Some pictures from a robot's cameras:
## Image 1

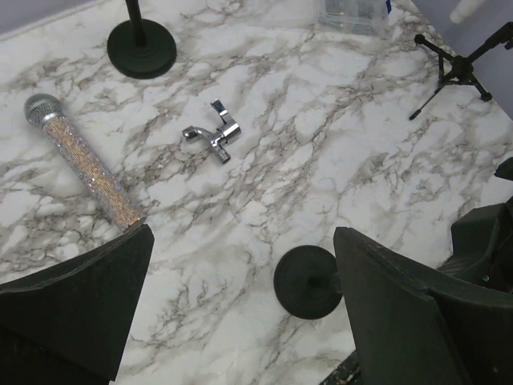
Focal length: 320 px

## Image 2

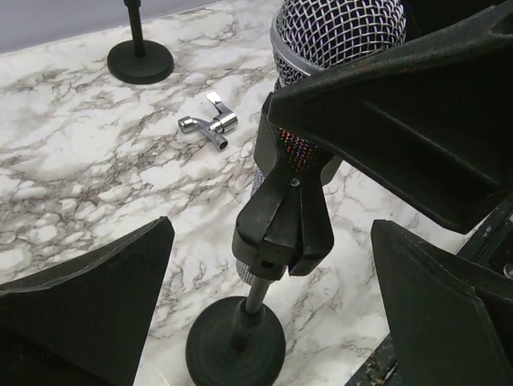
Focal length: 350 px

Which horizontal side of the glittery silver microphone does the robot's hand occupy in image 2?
left
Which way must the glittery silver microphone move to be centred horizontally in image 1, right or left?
right
